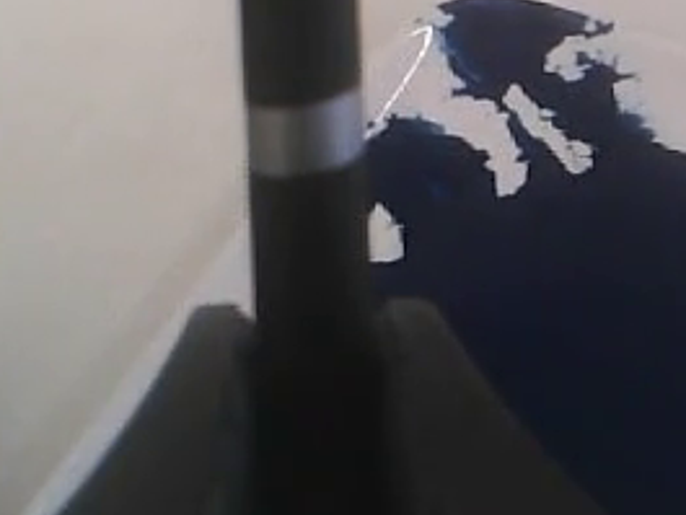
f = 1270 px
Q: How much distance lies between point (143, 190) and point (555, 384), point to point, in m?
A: 0.133
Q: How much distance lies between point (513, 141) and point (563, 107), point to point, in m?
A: 0.016
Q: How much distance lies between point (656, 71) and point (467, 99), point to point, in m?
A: 0.050
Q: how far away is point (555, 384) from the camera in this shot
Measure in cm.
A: 30.6
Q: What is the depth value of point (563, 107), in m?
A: 0.338
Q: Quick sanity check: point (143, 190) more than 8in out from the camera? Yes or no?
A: Yes.
